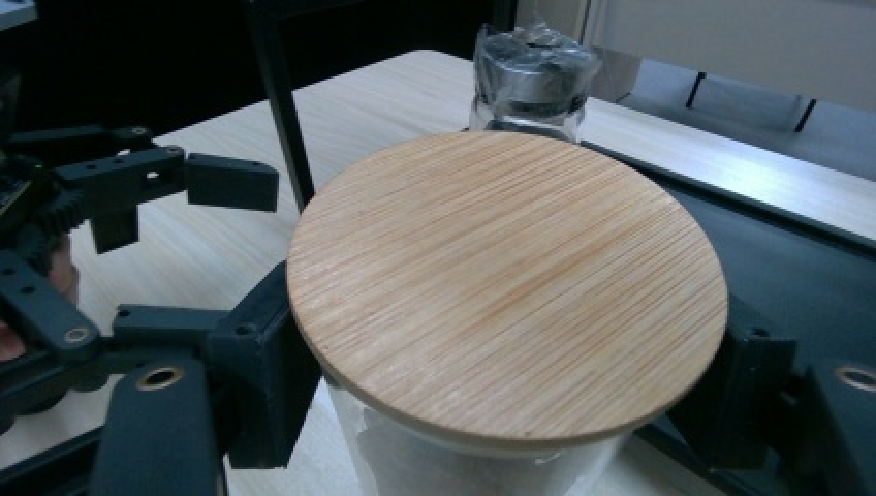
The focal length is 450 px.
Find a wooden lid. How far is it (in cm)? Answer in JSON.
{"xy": [509, 290], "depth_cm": 5.6}
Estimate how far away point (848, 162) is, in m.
1.63
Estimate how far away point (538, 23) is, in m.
0.23
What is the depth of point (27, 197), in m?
0.15
